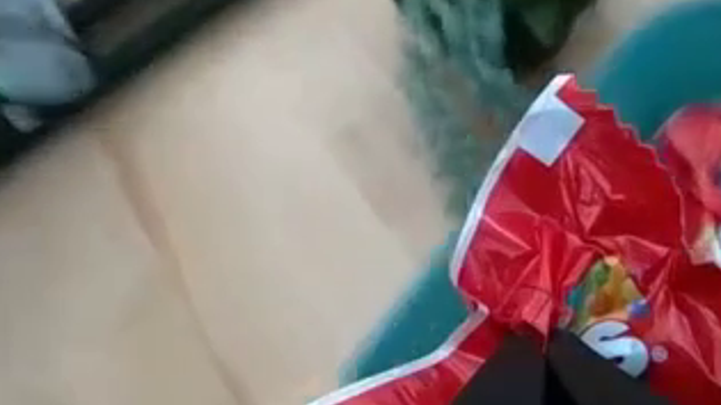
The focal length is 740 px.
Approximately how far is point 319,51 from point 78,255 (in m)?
0.157

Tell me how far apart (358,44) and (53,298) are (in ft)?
0.635

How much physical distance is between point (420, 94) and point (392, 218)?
5.5 cm

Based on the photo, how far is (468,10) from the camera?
0.283 meters

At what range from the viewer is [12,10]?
0.449 metres

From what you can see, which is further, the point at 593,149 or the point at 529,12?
the point at 529,12

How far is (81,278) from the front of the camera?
379mm

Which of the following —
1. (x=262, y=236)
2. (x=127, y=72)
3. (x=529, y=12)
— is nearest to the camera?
(x=529, y=12)

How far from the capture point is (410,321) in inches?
8.72

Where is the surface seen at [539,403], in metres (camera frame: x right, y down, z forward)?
(0.019, 0.022, 0.077)

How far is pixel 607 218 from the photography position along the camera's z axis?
0.119m

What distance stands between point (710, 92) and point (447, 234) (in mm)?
120

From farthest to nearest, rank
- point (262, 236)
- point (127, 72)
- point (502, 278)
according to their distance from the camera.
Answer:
point (127, 72) > point (262, 236) > point (502, 278)

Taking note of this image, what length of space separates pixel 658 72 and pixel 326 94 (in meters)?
0.176

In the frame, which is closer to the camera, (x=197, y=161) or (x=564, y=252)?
(x=564, y=252)

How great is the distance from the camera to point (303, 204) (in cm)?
35.1

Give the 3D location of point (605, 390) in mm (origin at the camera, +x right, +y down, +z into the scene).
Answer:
(27, 21, 79)

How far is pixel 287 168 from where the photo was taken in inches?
14.35

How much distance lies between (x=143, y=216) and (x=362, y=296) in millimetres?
130

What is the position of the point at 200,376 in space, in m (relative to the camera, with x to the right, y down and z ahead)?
(-0.067, 0.075, 0.327)

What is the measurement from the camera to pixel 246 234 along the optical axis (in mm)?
355

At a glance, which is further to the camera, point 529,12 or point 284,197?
point 284,197

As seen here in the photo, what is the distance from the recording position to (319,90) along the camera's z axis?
381 mm
